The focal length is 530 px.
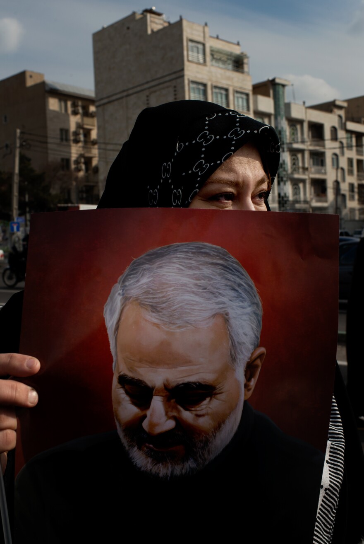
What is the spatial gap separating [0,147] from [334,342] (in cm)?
5840

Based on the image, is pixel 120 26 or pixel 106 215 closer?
pixel 106 215

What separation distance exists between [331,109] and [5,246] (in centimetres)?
3535

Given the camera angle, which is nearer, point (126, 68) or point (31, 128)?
point (126, 68)

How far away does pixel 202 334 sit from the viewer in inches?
33.3

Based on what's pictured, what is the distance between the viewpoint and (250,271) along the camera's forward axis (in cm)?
88

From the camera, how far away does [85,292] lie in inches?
33.6

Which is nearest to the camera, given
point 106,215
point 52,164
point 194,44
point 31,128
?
point 106,215

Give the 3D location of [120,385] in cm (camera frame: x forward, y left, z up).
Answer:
(84, 10, -18)

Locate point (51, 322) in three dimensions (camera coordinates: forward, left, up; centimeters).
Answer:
(85, 21, -8)

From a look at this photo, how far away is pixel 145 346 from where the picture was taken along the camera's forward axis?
84cm

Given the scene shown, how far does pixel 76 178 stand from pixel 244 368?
4817 centimetres

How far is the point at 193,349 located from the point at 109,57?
43.4 m

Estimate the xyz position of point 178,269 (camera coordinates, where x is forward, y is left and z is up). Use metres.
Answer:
(0.86, 0.01, 0.00)

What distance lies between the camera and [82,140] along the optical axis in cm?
5306

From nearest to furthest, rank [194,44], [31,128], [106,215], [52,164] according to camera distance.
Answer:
[106,215]
[194,44]
[52,164]
[31,128]

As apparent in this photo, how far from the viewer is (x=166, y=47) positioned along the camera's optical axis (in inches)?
1435

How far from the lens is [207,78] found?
3694 centimetres

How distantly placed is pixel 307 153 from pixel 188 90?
17.9m

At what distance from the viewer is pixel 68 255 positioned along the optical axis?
857 mm

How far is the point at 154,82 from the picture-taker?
3719 cm

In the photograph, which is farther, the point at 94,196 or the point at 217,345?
the point at 94,196

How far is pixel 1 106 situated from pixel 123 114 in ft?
76.8
